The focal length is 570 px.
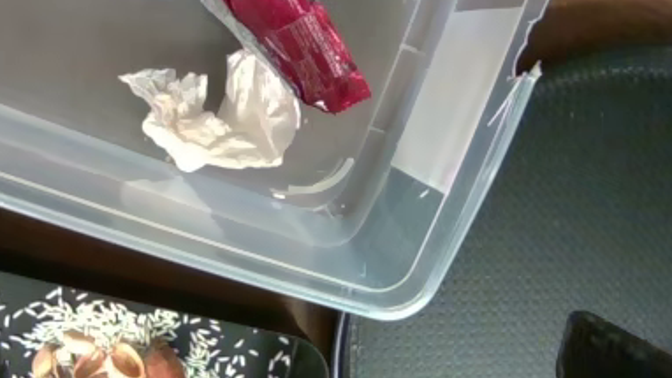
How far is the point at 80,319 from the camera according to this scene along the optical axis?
0.302 metres

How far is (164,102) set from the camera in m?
0.258

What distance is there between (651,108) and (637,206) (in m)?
0.060

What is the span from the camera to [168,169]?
295mm

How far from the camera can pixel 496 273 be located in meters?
0.352

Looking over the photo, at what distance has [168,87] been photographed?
257 millimetres

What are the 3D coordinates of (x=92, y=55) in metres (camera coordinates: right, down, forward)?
(-0.124, -0.068, 0.276)

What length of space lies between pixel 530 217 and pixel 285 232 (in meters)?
0.148

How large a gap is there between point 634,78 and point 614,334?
29.9cm

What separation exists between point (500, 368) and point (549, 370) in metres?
0.033

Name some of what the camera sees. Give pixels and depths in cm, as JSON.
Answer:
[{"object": "tub", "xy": [495, 36], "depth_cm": 23.5}]

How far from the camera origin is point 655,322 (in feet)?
1.248

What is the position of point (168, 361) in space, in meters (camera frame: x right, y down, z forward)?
(-0.091, 0.093, 0.308)

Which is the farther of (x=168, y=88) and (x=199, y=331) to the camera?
(x=199, y=331)

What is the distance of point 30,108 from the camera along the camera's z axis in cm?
27.5

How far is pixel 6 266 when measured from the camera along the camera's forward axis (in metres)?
0.292

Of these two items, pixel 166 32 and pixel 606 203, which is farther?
pixel 606 203

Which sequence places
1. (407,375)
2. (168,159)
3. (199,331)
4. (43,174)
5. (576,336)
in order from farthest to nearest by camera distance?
(407,375)
(199,331)
(168,159)
(43,174)
(576,336)
